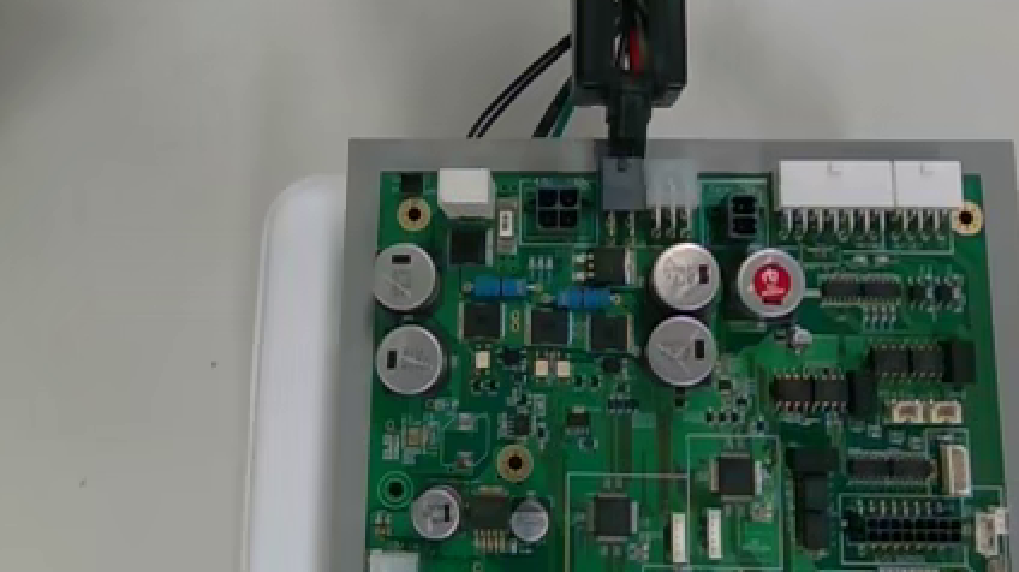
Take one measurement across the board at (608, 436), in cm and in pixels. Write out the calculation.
Physical span ≈ 16.9 cm
Edges: (370, 434), (1000, 440)
Apparent span = √((1000 - 370)² + (440 - 434)²) = 630 px
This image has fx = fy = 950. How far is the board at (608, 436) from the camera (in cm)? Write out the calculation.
Distance = focal length × physical span / apparent span = 950 × 16.9 / 630 = 25.5 cm
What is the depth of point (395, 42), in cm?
44.6
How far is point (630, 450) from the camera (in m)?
0.26
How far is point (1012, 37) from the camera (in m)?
0.43
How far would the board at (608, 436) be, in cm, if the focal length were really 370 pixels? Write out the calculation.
Distance = focal length × physical span / apparent span = 370 × 16.9 / 630 = 9.9 cm
